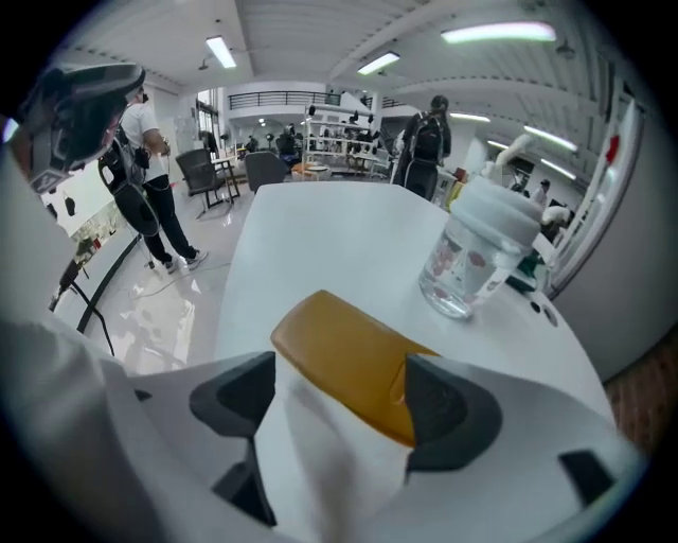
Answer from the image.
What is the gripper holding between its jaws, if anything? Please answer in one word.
Nothing
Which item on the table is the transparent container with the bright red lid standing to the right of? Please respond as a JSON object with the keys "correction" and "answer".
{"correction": "The lid of the transparent container is white, not bright red.", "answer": "The flat, mustard-orange object"}
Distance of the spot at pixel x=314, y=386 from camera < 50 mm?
no
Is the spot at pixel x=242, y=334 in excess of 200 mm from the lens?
no
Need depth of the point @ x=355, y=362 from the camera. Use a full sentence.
The camera sees the point @ x=355, y=362 at a depth of 117 mm.
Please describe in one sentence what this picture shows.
A fisheye view shows an open gripper over a white table bearing a flat, mustard-orange object and a clear container with a white lid, with people and chairs in a large bright room behind.
